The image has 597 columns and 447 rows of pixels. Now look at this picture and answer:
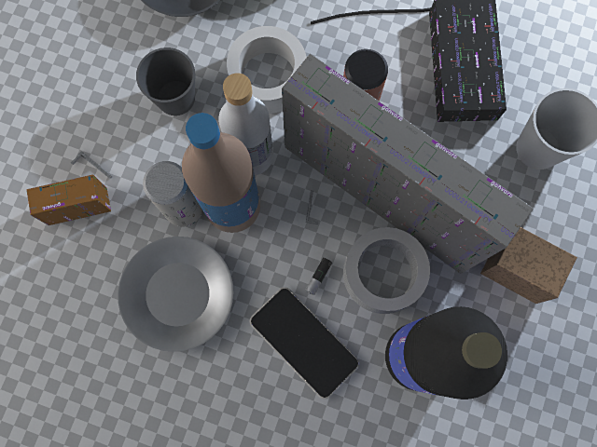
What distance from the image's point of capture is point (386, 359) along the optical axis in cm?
85.7

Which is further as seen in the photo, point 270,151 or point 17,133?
point 17,133

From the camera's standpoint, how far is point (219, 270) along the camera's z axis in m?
0.878

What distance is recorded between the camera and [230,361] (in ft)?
2.848

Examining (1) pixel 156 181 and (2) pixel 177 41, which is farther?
(2) pixel 177 41

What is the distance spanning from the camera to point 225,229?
887 millimetres

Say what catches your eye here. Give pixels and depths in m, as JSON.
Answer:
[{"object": "phone", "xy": [304, 343], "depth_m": 0.865}]

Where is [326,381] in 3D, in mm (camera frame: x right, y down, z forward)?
(36, 202, 855)

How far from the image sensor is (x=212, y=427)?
850 mm

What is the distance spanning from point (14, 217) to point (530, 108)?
0.730 metres

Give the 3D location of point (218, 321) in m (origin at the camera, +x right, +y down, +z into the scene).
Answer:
(-0.103, 0.127, 0.862)

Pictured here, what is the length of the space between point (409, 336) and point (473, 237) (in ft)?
0.438

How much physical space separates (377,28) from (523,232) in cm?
36.6

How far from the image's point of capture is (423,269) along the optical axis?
0.846 meters

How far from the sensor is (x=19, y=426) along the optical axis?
0.851m

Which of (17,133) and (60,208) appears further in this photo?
(17,133)

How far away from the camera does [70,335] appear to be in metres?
0.875

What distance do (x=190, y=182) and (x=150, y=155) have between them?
0.234 m
